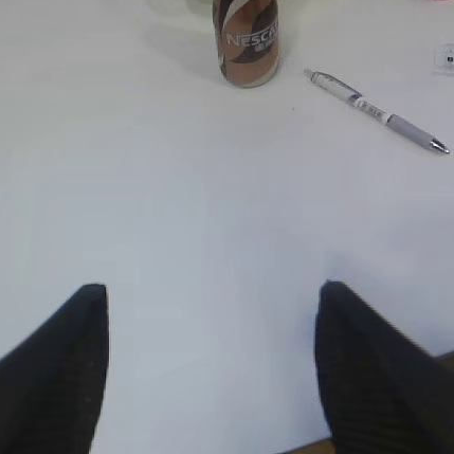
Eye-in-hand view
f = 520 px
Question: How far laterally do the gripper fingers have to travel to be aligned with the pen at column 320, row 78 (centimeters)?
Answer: Right: 10.6 centimeters

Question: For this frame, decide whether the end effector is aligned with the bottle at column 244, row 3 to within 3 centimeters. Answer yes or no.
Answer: No

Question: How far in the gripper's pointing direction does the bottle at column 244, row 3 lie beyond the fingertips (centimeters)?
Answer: 34.5 centimeters

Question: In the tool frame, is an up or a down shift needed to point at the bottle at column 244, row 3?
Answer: Up

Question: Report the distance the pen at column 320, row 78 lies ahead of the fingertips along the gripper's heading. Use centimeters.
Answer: 38.8 centimeters

